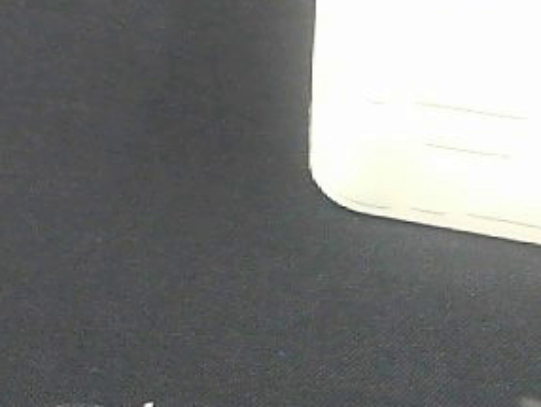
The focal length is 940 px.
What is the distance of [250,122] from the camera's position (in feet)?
1.623

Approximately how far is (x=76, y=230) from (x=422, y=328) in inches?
6.47

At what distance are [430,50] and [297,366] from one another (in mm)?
140

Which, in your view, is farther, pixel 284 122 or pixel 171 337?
pixel 284 122

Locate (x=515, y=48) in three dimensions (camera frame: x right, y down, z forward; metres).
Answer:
(0.090, -0.057, 0.362)

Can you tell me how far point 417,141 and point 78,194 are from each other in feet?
0.534

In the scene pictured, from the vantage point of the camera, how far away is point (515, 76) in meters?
0.373

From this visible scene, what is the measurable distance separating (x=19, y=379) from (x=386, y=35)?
203 mm

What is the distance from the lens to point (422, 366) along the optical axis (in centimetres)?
40.7

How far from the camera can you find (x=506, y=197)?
0.431m

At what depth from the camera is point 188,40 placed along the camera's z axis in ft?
1.748

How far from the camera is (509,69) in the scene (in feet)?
1.214

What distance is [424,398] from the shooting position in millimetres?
397

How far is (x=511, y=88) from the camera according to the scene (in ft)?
1.240

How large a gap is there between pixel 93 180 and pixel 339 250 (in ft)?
0.409

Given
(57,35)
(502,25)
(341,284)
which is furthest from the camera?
(57,35)

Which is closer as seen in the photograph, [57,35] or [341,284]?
[341,284]

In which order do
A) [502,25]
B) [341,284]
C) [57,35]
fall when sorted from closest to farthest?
[502,25], [341,284], [57,35]

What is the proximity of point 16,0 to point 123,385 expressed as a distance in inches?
10.39

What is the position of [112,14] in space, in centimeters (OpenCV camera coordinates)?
(-9.1, -10.9, 54.4)

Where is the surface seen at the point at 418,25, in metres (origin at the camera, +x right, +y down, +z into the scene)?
(0.055, -0.066, 0.362)

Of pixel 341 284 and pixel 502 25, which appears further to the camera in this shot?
pixel 341 284

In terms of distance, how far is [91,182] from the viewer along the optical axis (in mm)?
460
